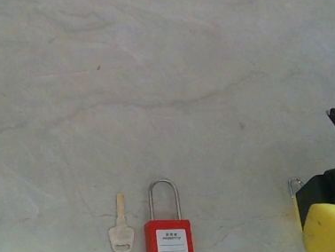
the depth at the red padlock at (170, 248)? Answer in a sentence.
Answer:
It's about 29.9cm away.
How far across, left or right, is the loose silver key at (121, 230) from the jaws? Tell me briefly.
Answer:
For the loose silver key at (121, 230): 0.5cm to the left.
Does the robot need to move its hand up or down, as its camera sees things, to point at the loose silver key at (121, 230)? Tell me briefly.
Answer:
In the picture, down.
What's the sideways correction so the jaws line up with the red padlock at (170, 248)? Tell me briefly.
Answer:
Should be 3.8cm to the right.
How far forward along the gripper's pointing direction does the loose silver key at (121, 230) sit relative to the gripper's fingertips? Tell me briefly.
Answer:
Estimated 16.2cm.
